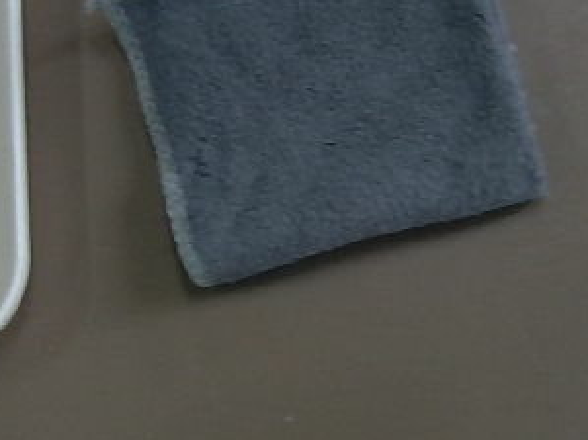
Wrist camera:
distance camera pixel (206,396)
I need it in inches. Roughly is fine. I'd say 12 in.
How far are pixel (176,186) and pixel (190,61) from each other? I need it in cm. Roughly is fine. It's about 4 cm.
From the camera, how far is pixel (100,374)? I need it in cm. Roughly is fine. Its depth is about 31 cm.
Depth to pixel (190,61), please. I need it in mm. Roughly 318 mm from the viewpoint.
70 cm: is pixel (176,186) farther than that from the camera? No.
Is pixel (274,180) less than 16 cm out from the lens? No.
